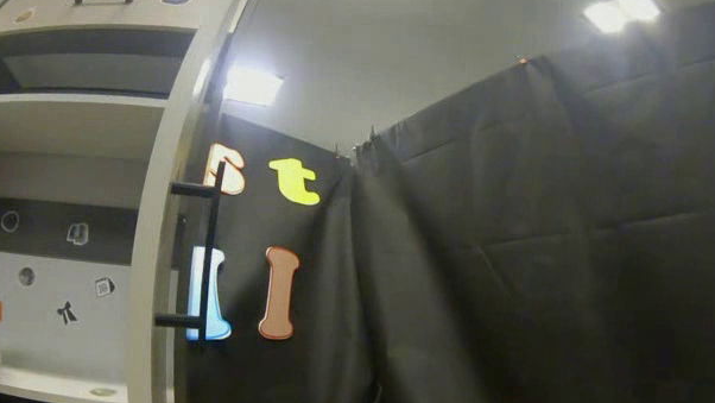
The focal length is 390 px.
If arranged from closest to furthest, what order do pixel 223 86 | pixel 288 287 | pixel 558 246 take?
pixel 223 86 → pixel 558 246 → pixel 288 287

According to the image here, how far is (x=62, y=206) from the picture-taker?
1.978 feet

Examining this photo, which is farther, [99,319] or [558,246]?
[558,246]

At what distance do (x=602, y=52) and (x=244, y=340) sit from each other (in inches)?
53.21

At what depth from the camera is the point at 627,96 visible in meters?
0.717

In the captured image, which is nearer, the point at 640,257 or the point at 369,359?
the point at 640,257

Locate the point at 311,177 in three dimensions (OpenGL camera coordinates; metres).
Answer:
(-0.168, 0.103, -1.394)

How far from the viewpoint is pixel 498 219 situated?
0.979 metres

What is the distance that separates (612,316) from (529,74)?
78.2cm

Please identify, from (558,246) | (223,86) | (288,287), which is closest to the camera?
(223,86)

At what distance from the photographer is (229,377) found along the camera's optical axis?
899 mm

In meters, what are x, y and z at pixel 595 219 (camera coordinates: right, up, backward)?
(0.543, -0.020, -0.744)

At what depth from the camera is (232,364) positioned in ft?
3.009

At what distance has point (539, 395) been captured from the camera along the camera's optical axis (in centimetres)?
72.4

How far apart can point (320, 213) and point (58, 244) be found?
0.902 meters

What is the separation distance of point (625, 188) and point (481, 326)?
55.6 centimetres

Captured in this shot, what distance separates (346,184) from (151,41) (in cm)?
104.1

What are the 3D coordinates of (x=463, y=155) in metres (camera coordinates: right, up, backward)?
(0.329, 0.173, -1.148)

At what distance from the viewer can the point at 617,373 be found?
0.592 meters

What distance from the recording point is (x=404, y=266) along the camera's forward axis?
1196 millimetres

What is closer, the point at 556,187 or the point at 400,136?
the point at 556,187

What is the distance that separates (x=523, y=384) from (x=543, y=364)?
85mm

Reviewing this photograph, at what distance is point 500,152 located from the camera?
3.350ft
